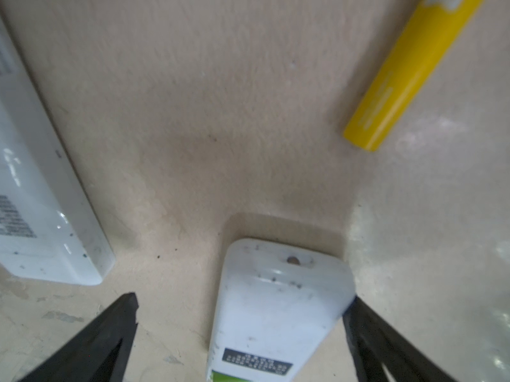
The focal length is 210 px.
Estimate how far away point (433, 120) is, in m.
0.06
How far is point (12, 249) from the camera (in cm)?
9.6
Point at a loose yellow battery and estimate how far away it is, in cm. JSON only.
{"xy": [408, 75], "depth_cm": 5.0}
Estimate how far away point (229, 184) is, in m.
0.08
